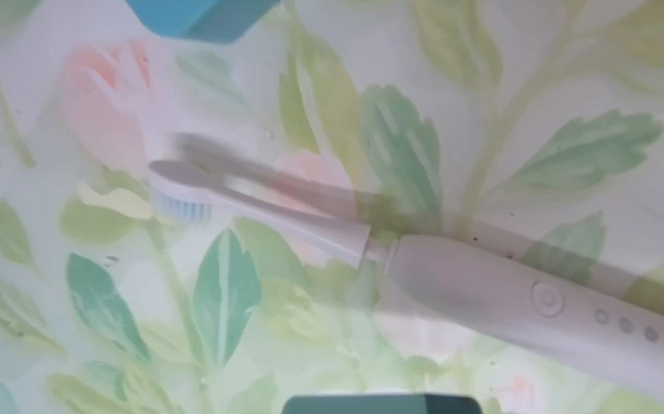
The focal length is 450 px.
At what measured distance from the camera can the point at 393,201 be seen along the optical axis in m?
0.15

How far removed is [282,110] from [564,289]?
0.10 m

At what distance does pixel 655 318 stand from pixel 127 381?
199 mm

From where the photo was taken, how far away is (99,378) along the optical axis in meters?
0.20

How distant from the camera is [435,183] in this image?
0.14 metres

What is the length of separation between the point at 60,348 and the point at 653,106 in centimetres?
23.8

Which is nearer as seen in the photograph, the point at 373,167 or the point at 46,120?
the point at 373,167

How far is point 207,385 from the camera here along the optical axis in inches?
7.52

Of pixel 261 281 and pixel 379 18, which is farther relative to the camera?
pixel 261 281

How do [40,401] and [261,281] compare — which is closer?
[261,281]

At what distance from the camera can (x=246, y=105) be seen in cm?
15.3

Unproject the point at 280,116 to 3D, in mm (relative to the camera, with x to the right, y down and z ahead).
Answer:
(-16, -28, 151)

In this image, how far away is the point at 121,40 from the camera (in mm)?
156

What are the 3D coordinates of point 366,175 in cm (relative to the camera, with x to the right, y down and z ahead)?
(1.2, -1.0, 15.0)

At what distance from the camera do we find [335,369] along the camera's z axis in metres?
0.17

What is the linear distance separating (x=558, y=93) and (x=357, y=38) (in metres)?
0.06

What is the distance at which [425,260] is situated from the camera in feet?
0.44

